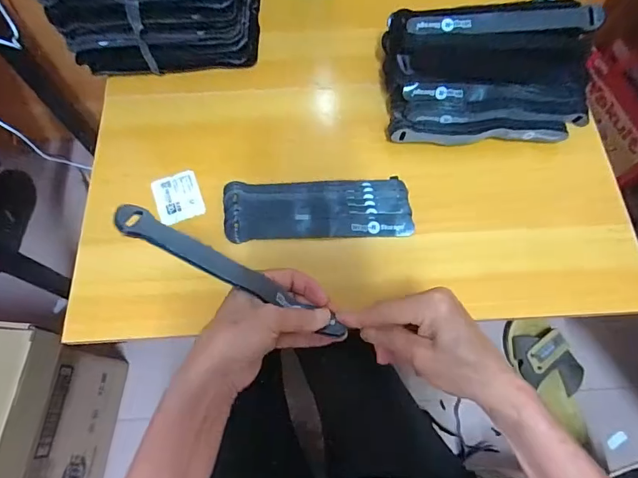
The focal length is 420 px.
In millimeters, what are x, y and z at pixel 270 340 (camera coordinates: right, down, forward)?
(-35, 74, 301)

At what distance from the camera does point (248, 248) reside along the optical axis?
44.3 cm

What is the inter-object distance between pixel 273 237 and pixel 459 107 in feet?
0.836

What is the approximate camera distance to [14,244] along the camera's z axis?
1.039m

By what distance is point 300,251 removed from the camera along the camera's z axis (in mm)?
453

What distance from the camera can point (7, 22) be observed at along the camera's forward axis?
2.251 ft

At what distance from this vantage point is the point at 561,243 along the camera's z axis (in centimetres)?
44.4

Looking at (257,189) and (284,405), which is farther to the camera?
(284,405)

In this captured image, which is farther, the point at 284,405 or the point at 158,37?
the point at 284,405

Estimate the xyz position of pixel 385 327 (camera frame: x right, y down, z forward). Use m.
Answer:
(0.052, 0.070, 0.326)

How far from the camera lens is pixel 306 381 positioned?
0.538 metres

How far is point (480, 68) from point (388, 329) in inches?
12.34

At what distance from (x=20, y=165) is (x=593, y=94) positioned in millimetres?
1310

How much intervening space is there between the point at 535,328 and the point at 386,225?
23.47 inches

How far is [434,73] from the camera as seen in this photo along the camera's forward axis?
459mm

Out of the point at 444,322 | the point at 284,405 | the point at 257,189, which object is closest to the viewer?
the point at 444,322

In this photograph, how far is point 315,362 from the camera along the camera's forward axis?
53.9 centimetres

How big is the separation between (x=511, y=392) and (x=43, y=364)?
594mm

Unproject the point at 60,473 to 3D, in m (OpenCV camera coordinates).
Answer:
(-0.422, 0.383, 0.678)

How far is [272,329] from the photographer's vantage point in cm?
29.9

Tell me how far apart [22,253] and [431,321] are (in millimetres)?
1115

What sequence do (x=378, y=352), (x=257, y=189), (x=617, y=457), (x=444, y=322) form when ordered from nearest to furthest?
(x=444, y=322), (x=378, y=352), (x=257, y=189), (x=617, y=457)
